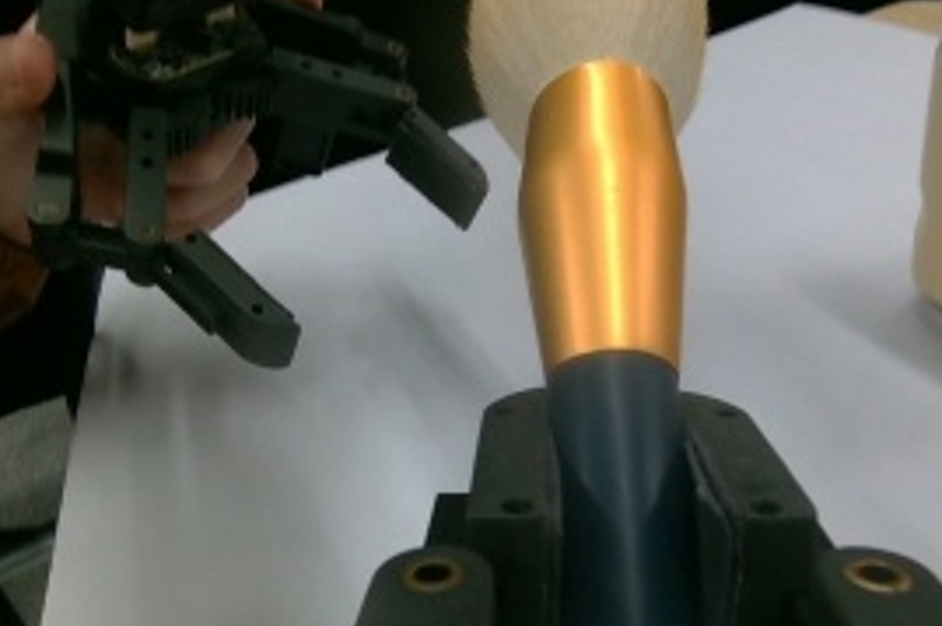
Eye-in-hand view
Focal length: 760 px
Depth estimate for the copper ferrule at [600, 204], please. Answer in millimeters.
87 millimeters.

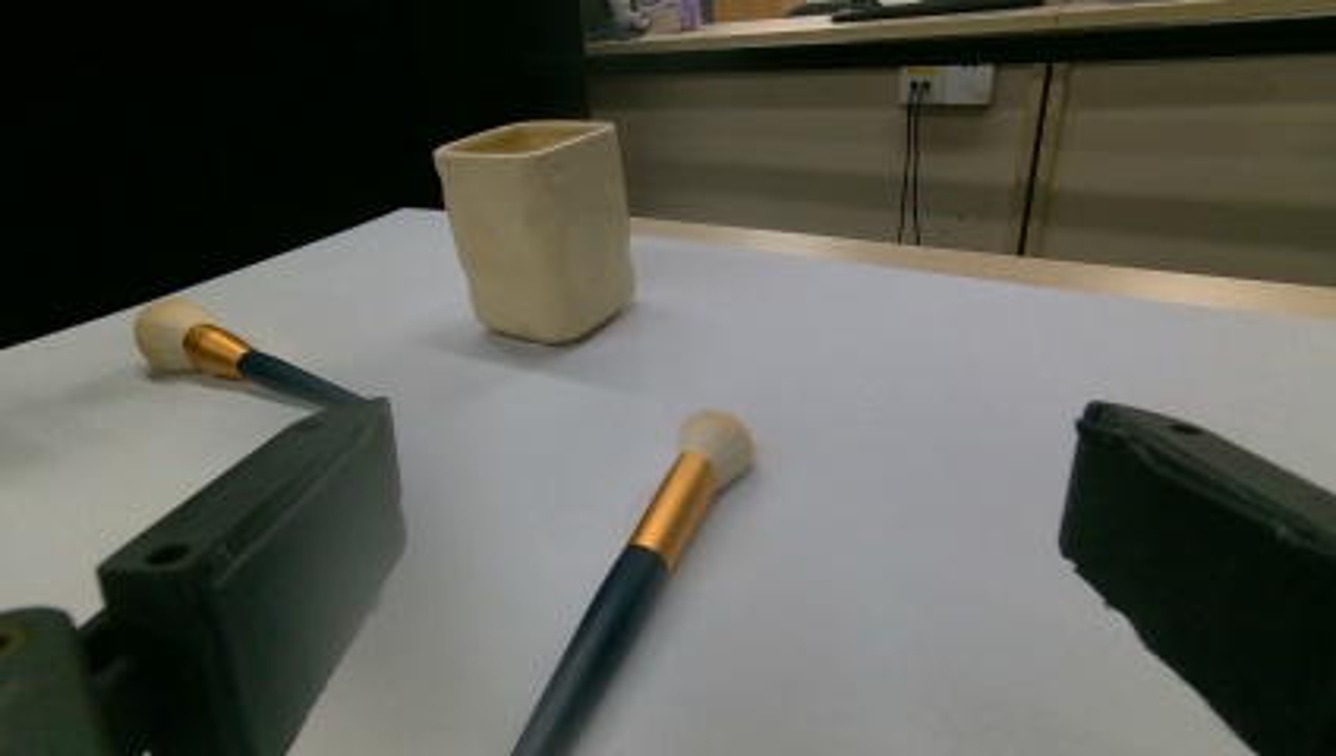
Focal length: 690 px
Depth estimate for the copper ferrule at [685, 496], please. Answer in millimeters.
238 millimeters.

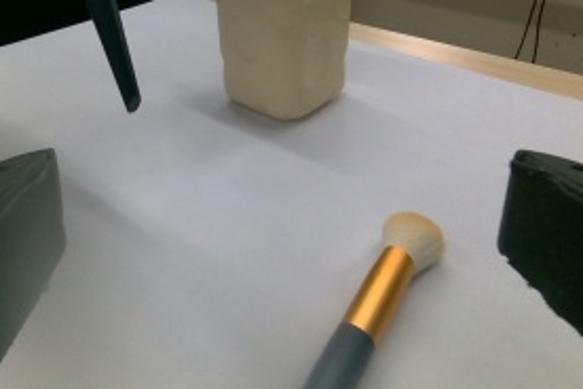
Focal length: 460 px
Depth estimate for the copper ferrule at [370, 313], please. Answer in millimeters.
190 millimeters.

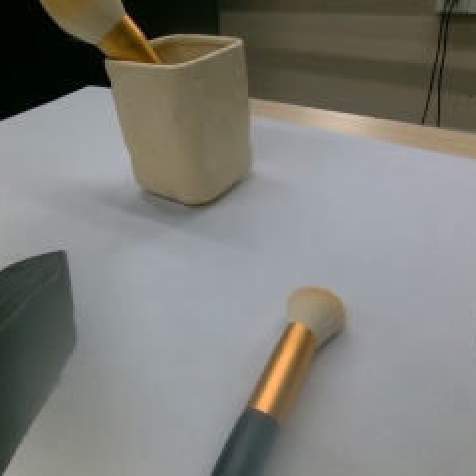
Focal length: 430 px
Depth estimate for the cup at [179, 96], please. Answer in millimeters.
278 millimeters.

